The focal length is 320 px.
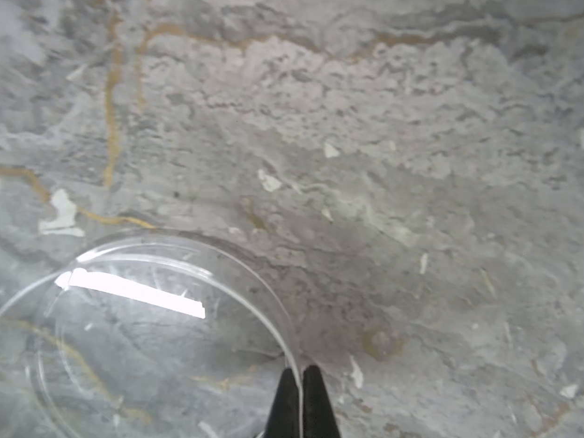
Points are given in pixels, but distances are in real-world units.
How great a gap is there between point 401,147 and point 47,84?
0.315ft

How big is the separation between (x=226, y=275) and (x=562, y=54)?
0.368ft

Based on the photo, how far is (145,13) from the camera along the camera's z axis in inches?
3.06

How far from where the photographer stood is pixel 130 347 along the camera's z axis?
10.3 centimetres

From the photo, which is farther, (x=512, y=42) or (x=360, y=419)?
(x=360, y=419)

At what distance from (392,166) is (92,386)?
0.117 m

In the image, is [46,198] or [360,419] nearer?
[46,198]

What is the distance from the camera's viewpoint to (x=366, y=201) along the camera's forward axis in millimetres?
93

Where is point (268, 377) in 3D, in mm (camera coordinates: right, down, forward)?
(-8, 50, 108)

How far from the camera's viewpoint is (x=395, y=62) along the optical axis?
0.082 m

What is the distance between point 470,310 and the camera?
0.104m

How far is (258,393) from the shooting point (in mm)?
110

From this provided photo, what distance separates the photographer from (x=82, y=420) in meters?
0.111

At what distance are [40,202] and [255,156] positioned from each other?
62mm

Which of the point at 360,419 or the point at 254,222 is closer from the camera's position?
the point at 254,222

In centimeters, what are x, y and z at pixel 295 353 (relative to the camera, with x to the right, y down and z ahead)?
(0.1, 4.2, 10.6)

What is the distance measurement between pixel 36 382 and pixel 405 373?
122mm

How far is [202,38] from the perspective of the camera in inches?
3.13

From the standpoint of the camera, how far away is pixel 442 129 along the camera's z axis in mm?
88

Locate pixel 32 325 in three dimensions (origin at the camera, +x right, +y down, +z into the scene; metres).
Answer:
(-0.080, 0.031, 0.100)

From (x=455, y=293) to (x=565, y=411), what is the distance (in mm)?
67
